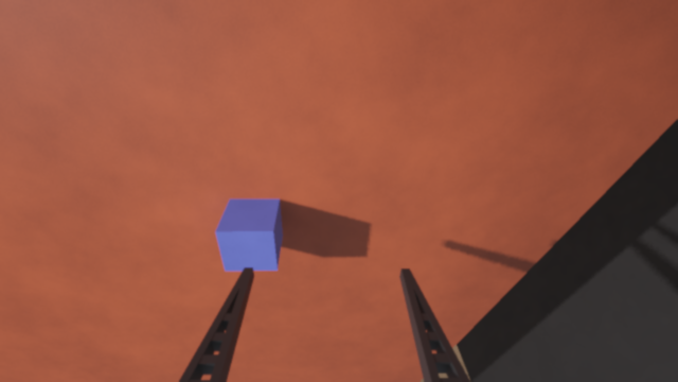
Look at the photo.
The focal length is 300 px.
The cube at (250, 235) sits 0.055 m from the gripper's fingertips.
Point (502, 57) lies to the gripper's right.
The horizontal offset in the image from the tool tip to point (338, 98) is 0.007 m to the right.
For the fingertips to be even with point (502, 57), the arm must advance 0.069 m.
